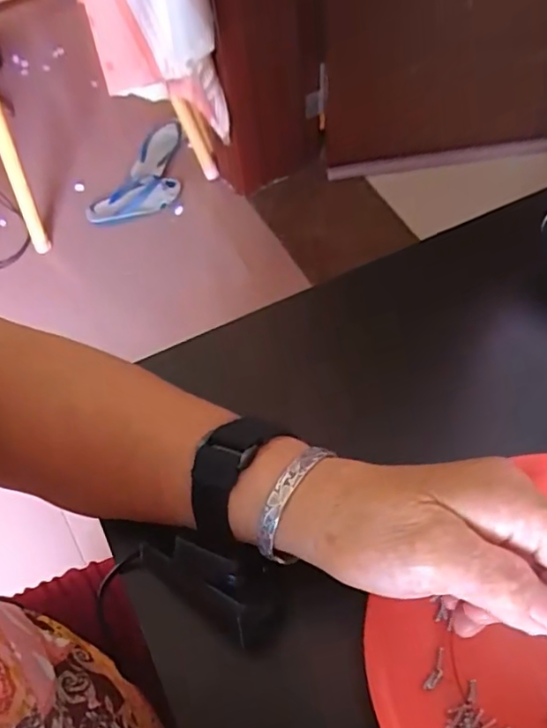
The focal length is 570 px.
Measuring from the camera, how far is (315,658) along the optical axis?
352 millimetres

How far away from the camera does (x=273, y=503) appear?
0.228 m

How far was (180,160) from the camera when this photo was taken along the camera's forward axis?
1.687m

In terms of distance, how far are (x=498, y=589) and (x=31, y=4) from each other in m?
2.299

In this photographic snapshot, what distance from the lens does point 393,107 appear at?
1.691m

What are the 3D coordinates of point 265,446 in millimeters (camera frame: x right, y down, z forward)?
(-3, 39, 247)

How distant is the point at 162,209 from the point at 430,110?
74.6 cm

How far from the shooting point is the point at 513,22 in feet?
4.805

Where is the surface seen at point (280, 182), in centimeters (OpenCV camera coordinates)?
(2.1, -44.2, 165.0)

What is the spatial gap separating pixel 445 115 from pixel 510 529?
166.6cm

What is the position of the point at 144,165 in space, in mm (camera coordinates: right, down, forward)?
(-335, -485, 1665)

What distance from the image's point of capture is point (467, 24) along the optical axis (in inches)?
57.71

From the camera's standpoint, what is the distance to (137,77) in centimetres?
130.8

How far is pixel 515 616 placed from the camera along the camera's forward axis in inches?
7.36

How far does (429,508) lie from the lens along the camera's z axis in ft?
0.633

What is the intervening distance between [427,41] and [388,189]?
32.0cm

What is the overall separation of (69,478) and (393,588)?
0.176 m

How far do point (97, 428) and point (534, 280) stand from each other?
307mm
